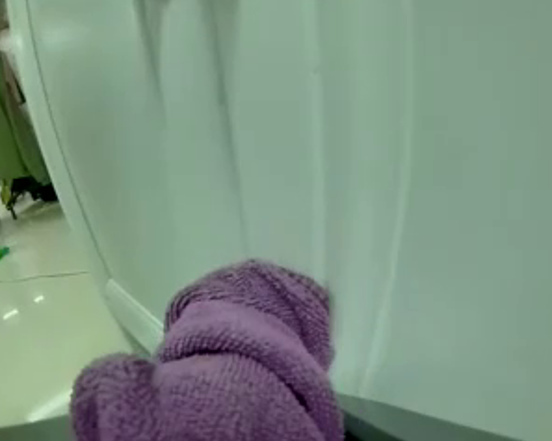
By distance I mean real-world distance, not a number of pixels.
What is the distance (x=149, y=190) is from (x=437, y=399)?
0.144 m

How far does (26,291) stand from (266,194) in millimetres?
1067

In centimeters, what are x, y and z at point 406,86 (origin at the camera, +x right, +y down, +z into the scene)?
(2.4, -2.5, 4.9)

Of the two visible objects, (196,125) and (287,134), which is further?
(196,125)

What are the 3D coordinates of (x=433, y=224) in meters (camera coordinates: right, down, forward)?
(0.033, 0.000, 0.056)

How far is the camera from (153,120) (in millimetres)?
104

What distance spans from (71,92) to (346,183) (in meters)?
0.198

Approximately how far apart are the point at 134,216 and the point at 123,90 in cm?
7.6

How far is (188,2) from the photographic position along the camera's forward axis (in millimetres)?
70

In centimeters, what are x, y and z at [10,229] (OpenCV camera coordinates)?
(-165.5, 1.7, 132.2)

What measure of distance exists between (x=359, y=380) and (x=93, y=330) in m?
0.684

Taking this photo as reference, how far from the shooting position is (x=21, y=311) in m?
0.614

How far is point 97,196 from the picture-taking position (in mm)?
197

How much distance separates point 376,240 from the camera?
6.5 centimetres

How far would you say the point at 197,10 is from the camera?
69 millimetres

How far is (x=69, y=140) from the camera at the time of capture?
19.8 centimetres

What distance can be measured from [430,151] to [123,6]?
0.391ft

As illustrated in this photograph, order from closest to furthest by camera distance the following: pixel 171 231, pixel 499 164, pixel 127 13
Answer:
pixel 499 164
pixel 127 13
pixel 171 231

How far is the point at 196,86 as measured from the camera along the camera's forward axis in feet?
0.268

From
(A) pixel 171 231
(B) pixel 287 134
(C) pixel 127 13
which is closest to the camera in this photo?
(B) pixel 287 134

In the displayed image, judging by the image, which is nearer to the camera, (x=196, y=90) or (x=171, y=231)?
(x=196, y=90)

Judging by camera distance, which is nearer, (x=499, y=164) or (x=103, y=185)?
(x=499, y=164)

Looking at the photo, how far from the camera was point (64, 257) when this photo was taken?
91.0 centimetres
